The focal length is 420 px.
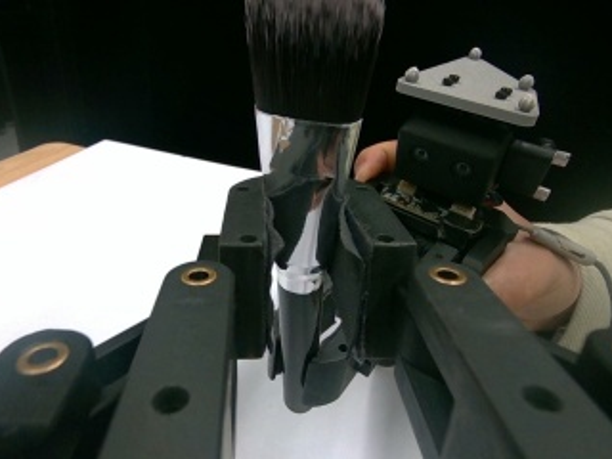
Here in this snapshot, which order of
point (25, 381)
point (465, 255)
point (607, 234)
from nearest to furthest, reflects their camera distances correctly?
1. point (25, 381)
2. point (465, 255)
3. point (607, 234)

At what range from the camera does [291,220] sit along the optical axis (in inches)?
3.63

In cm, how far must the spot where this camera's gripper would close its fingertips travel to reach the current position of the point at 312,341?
2.9

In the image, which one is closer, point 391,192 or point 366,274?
point 366,274

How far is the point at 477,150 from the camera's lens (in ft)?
0.586

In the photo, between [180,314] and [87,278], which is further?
[87,278]

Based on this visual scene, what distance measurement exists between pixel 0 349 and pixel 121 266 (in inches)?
4.22

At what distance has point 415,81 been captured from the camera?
0.189 m

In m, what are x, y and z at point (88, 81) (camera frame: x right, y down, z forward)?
(-0.631, -0.431, 1.150)

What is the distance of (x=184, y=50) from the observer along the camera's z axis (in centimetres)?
100.3

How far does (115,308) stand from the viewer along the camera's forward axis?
0.965 feet

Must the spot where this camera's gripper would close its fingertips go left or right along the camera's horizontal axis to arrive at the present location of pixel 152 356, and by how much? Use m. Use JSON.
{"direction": "left", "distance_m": 0.021}

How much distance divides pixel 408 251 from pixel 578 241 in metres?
0.231

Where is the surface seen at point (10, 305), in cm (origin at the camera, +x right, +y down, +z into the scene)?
(-21.4, 5.5, 28.1)

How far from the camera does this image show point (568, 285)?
0.737ft

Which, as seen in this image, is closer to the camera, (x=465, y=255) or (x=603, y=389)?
(x=603, y=389)

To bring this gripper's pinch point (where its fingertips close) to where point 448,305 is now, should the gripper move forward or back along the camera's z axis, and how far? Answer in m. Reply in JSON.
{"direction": "back", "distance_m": 0.043}

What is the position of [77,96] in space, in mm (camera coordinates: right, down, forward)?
(-684, -398, 1182)

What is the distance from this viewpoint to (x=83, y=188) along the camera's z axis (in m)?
0.443

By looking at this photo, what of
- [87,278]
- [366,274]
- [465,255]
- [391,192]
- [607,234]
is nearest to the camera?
[366,274]

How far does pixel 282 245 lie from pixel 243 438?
0.567ft

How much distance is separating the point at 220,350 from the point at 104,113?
51.76 inches

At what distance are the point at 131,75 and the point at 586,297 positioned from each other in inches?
45.55

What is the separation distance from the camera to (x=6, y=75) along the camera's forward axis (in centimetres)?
117.4

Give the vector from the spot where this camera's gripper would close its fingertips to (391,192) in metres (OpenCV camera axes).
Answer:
(0.041, -0.020, 0.096)

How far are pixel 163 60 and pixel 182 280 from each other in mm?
1115

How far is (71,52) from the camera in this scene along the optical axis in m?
1.128
